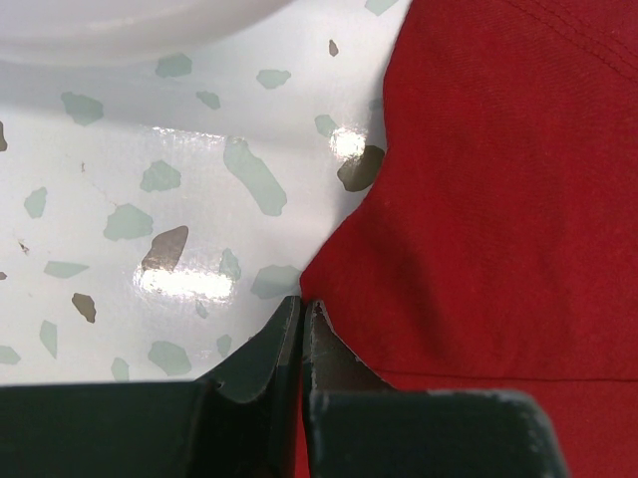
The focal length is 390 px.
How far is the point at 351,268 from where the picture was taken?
14.8cm

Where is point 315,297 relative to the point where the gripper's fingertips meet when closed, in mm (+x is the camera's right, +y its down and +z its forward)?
(4, -3, 1)

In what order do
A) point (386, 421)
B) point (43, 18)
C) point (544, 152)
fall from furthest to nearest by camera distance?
point (544, 152) > point (43, 18) > point (386, 421)

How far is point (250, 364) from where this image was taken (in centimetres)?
8.4

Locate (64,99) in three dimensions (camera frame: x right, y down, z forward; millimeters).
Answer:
(-88, -48, 129)

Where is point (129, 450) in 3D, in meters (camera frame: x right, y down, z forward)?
(-0.015, 0.016, 0.030)

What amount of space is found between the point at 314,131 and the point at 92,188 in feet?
0.267

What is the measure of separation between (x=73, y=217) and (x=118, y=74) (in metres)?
0.053

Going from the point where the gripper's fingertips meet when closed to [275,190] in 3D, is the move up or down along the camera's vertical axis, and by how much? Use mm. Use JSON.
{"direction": "up", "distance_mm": 43}

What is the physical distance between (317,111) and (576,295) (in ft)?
0.416

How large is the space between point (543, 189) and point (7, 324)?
20.9cm

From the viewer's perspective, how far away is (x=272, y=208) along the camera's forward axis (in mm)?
143

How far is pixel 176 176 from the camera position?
13.8cm

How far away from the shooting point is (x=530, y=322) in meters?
0.157

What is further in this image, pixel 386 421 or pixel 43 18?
pixel 43 18

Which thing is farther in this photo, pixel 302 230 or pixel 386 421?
pixel 302 230

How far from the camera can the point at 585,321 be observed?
16.0cm

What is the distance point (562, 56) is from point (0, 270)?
218mm

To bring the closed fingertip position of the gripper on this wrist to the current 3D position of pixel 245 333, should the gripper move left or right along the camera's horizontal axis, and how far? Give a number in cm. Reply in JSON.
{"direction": "left", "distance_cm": 2.3}

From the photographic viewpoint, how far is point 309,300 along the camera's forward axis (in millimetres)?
141

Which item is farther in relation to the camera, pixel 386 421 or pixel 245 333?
pixel 245 333

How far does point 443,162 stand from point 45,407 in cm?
13.6

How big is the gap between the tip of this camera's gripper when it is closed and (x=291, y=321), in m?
0.034

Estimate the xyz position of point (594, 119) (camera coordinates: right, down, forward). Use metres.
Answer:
(0.101, -0.046, 0.144)

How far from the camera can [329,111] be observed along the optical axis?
5.39 inches

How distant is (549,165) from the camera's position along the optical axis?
145 millimetres

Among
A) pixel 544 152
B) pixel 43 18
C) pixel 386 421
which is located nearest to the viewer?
pixel 386 421
